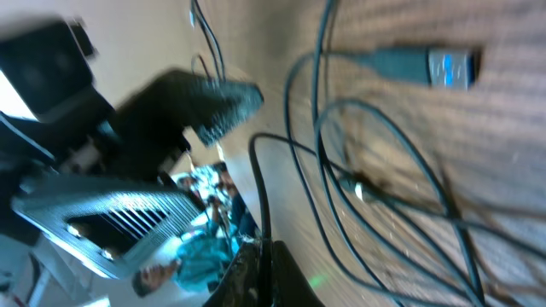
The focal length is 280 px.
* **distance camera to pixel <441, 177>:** 12 cm
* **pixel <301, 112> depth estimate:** 22 cm
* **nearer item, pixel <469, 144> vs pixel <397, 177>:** pixel <469, 144>
